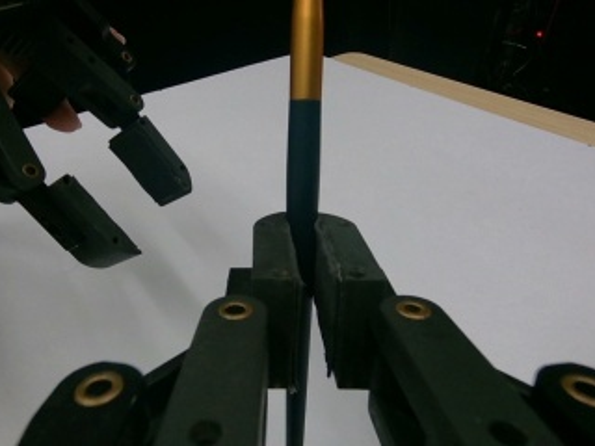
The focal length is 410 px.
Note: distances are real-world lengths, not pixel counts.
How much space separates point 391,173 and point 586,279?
155mm

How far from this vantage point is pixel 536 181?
340mm

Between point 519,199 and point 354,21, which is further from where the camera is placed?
point 354,21

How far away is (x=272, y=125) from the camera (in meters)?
0.429

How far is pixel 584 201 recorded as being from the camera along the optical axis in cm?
31.7

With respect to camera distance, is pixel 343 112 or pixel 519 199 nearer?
pixel 519 199

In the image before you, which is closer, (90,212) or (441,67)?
(90,212)

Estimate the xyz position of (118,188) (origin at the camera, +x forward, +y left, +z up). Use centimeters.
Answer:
(34.0, 15.6, 3.0)

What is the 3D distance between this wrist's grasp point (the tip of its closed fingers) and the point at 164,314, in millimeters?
155

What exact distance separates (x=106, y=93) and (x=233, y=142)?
9.34 inches

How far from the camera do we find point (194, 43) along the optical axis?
1.263 metres

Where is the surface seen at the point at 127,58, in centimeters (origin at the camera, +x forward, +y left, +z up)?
(18.2, 7.9, 7.7)

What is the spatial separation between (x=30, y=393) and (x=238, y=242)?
15.0cm

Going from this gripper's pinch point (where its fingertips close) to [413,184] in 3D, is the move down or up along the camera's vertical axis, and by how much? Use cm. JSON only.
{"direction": "up", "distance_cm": 3.8}

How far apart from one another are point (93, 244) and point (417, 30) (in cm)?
160.0

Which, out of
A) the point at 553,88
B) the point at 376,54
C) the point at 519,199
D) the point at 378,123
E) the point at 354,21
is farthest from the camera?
the point at 553,88

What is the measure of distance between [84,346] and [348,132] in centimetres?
30.4

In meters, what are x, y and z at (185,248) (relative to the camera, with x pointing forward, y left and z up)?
(0.281, 0.080, -0.018)

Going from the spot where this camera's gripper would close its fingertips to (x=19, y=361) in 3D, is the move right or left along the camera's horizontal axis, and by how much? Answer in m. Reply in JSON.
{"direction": "left", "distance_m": 0.153}

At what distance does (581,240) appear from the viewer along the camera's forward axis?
28.4 centimetres

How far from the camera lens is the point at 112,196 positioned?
0.332 metres

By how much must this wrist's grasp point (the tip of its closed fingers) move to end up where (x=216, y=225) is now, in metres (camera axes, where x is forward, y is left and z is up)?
(0.187, 0.061, 0.004)

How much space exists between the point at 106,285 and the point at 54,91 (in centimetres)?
13.2

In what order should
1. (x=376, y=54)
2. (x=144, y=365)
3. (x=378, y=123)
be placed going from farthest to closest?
(x=376, y=54), (x=378, y=123), (x=144, y=365)

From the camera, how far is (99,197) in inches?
13.00

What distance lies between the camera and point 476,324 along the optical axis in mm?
232

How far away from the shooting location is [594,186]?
333mm
